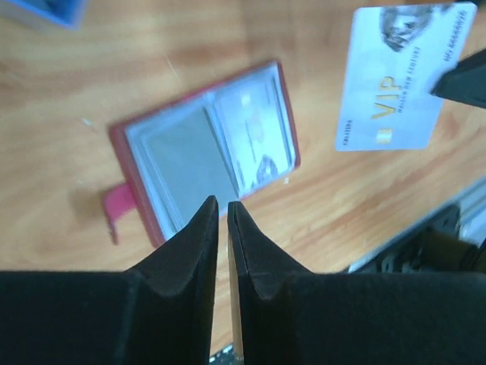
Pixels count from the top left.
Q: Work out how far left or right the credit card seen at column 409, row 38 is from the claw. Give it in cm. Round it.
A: It comes to 9 cm to the right.
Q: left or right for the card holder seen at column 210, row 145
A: left
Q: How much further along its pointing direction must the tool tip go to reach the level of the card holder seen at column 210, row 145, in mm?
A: 116 mm.
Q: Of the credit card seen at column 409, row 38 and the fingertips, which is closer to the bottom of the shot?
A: The fingertips are nearer the bottom of the shot than the credit card seen at column 409, row 38.
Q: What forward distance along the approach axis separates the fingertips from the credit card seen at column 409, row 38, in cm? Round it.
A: Roughly 8 cm ahead of the tips.
